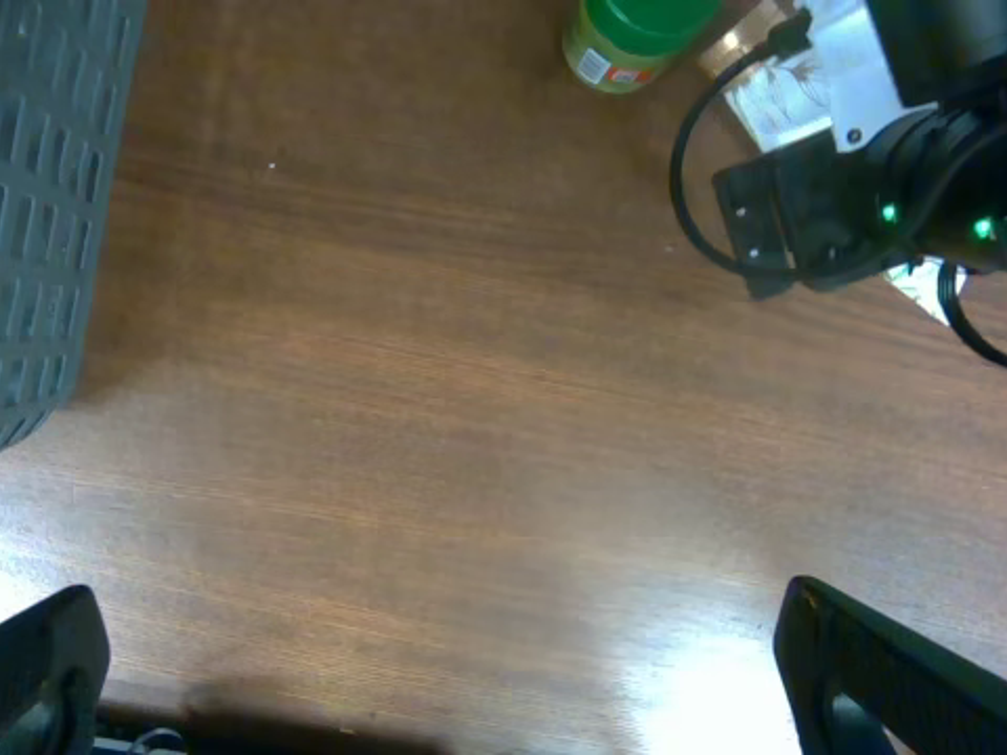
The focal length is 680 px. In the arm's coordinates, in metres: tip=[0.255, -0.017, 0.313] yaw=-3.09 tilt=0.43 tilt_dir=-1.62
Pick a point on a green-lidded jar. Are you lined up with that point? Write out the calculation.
Green-lidded jar: pixel (628, 34)
Where the gripper would land: (423, 420)
Gap right in the image ~ 0.102 m
Gap up in the image ~ 0.204 m
Image right, in the arm's axes = (cos(yaw), sin(yaw)) = (cos(-3.09), sin(-3.09)) = (-0.999, -0.052)
Image up, in the arm's axes = (-sin(yaw), cos(yaw)) = (0.052, -0.999)
Move = gap right * image right + gap up * image up = 0.102 * (-0.999, -0.052) + 0.204 * (0.052, -0.999) = (-0.091, -0.209) m
Target = tip + move = (0.255, -0.017) + (-0.091, -0.209) = (0.164, -0.226) m
Length of the move = sqrt((-0.091)**2 + (-0.209)**2) = 0.228 m
Lined up (within 0.02 m)? 0.228 >= 0.02, so no
